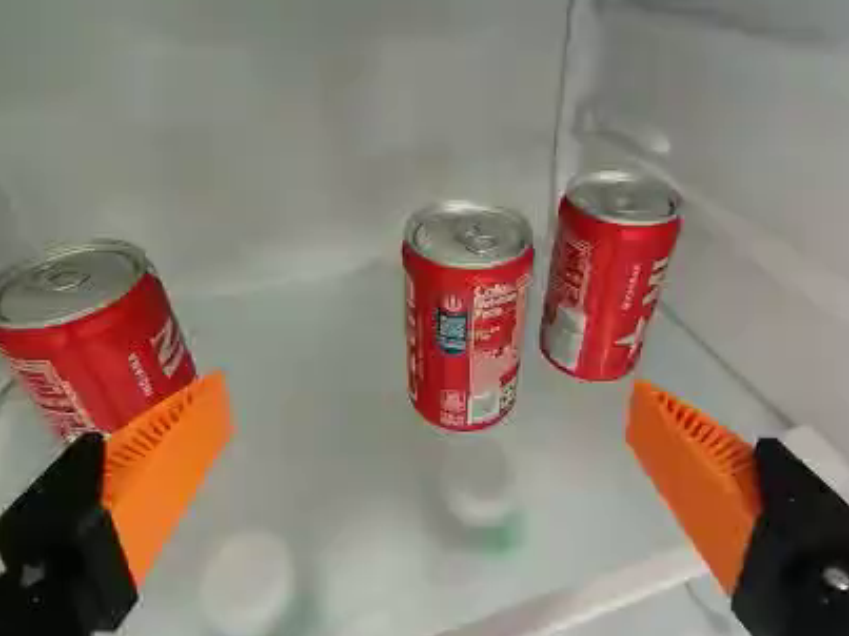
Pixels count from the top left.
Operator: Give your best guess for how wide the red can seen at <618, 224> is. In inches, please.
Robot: 2.1
